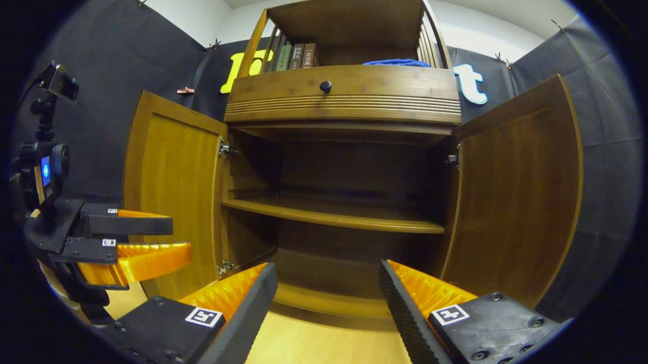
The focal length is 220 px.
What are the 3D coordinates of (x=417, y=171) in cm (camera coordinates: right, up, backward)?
(33.0, 3.6, -70.5)

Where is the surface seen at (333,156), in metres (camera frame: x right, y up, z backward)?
(0.036, 0.105, -0.777)

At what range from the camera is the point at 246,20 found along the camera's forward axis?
3.970ft

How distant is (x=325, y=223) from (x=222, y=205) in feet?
0.895

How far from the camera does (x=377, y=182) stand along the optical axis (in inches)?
29.05

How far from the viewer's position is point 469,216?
28.8cm

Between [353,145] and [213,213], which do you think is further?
[353,145]

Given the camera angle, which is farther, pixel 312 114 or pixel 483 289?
pixel 312 114

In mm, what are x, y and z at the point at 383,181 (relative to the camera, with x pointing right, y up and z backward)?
(211, 1, -733)

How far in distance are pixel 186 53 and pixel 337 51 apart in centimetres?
84.0

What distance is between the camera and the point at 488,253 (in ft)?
0.711

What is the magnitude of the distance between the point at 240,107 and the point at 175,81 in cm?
75.7

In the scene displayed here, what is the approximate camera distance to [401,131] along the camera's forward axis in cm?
39.6

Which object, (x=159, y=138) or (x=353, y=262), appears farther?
(x=353, y=262)

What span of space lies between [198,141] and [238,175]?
188 millimetres

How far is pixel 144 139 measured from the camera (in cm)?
25.5

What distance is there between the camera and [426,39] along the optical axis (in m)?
0.507

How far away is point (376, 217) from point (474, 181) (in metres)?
0.252

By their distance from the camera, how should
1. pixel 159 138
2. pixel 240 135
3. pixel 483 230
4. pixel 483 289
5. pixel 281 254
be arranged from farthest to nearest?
pixel 281 254 > pixel 240 135 > pixel 159 138 > pixel 483 230 > pixel 483 289

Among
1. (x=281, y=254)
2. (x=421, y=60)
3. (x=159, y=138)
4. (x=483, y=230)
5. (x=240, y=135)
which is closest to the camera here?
(x=483, y=230)

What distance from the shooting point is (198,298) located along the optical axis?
0.084 m

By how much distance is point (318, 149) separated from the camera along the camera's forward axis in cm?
79.0

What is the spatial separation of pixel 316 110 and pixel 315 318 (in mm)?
627
